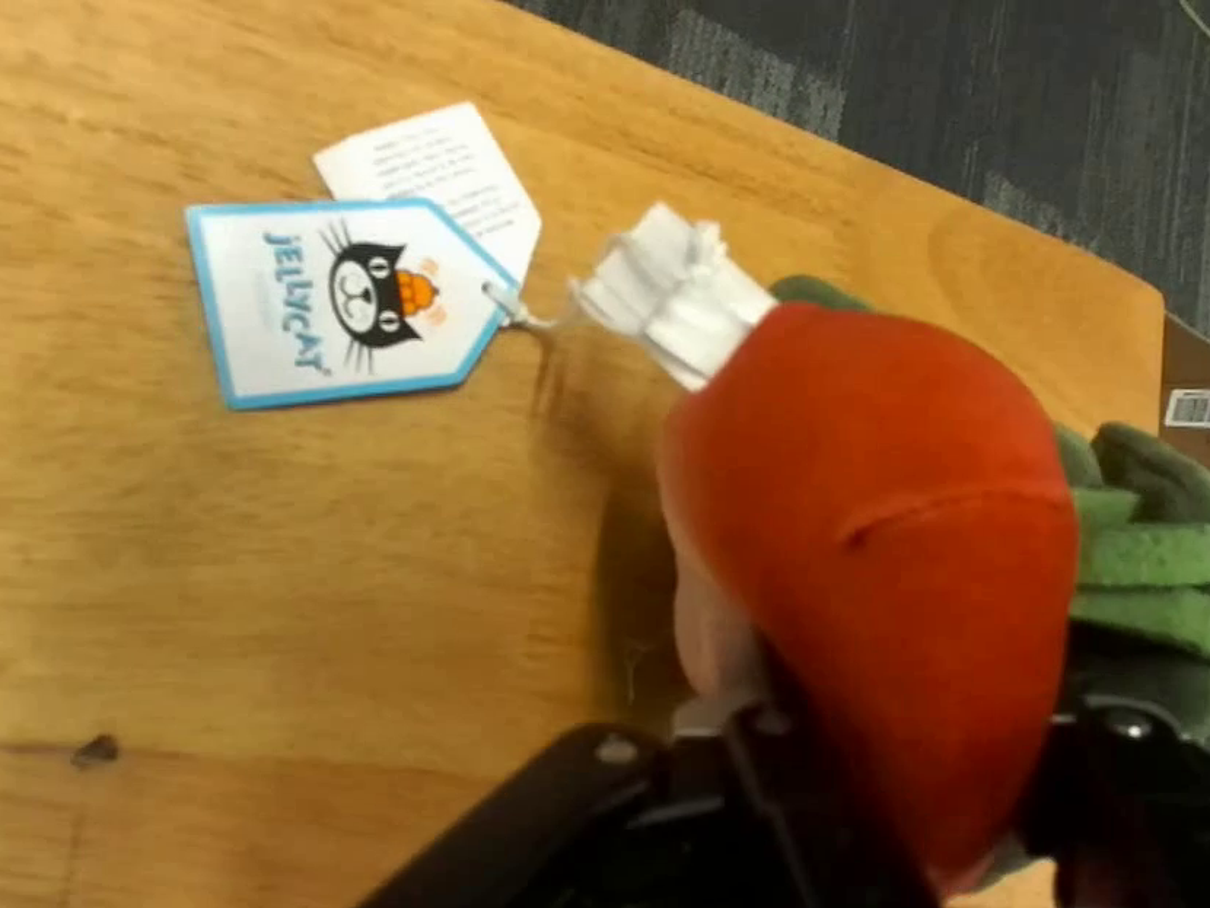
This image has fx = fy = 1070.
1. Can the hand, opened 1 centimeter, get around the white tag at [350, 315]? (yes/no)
no
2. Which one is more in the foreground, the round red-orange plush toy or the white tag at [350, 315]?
the round red-orange plush toy
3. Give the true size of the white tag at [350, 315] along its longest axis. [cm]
5.2 centimeters
